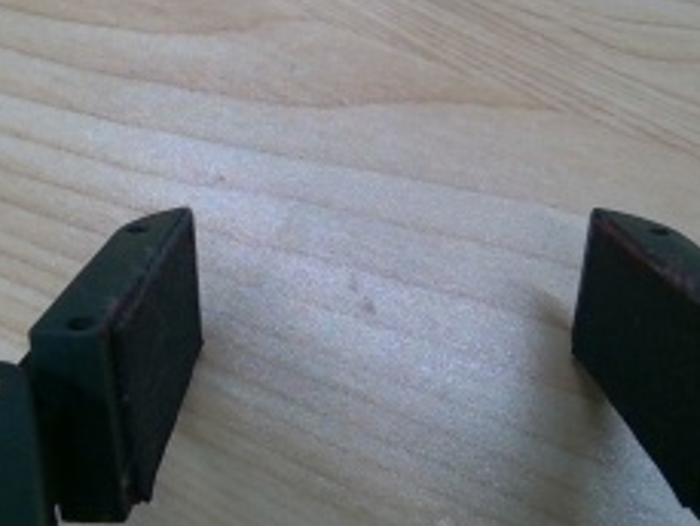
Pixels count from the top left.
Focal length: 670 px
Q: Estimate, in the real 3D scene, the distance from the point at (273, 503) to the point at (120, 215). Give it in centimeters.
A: 5.7 cm
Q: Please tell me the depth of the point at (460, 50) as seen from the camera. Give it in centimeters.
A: 13.7 cm
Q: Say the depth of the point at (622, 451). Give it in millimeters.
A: 102 mm
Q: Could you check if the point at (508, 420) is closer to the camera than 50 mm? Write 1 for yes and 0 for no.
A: 0
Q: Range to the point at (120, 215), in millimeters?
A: 118 mm
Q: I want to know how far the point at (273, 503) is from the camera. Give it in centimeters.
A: 9.7 cm
